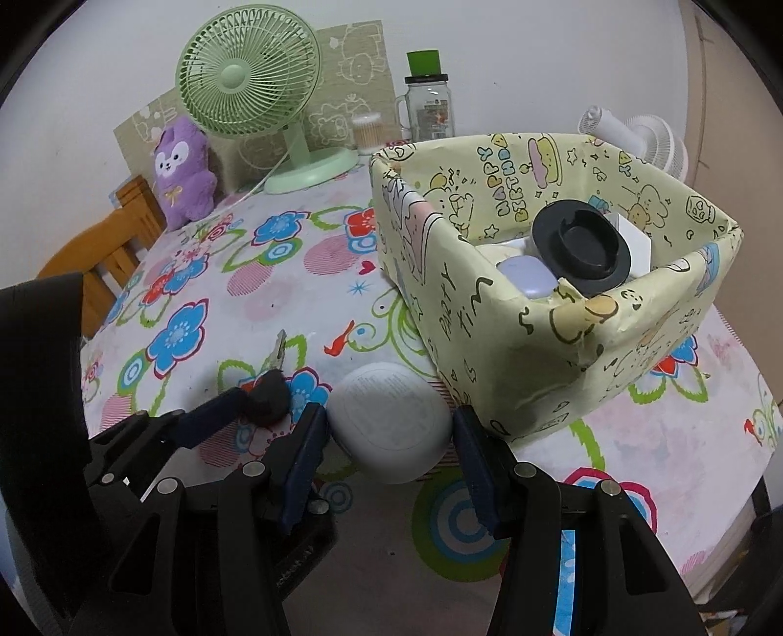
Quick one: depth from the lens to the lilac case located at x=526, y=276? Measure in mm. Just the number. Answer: 167
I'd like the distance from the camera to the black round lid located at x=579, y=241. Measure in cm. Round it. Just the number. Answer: 15
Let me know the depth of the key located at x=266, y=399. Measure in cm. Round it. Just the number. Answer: 17
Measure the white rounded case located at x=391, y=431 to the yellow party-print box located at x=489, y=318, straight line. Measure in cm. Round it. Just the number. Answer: 6
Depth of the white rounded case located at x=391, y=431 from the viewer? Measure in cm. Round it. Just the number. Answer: 11
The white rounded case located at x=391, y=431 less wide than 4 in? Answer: Yes.
